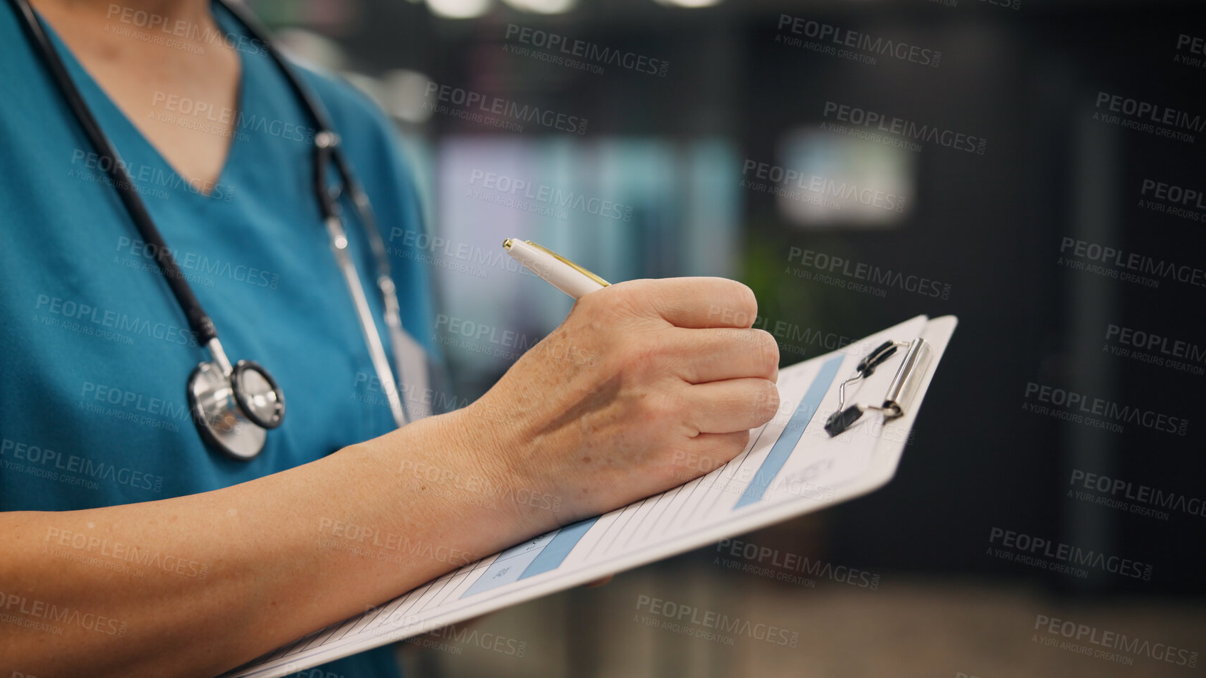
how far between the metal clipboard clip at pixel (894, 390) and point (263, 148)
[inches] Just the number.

15.6

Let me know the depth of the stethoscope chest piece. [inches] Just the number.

17.3

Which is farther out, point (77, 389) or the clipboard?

point (77, 389)

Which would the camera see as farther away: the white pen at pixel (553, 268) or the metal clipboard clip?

white pen

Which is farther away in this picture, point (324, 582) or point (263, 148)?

point (263, 148)

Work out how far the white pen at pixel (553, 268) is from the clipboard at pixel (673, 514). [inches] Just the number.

5.4

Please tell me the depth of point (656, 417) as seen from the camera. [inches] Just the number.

14.9

